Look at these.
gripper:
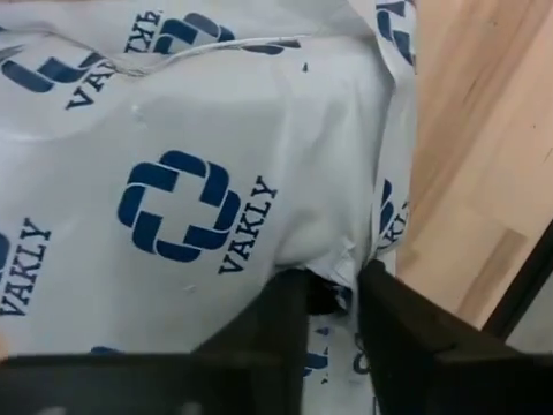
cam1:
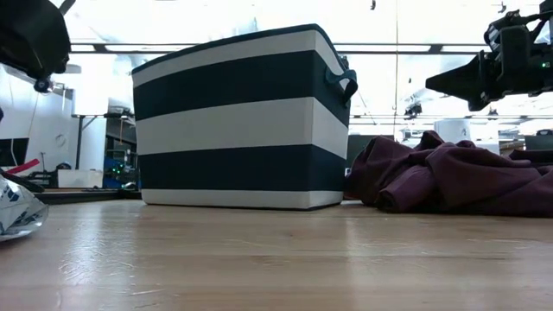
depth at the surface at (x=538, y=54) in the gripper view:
108 mm
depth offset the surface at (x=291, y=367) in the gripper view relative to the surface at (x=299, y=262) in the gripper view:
-31 mm
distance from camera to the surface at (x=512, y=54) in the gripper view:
107 mm
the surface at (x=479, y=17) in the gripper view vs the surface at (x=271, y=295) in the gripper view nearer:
the surface at (x=271, y=295) in the gripper view
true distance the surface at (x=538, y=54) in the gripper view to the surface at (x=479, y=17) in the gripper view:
24 mm
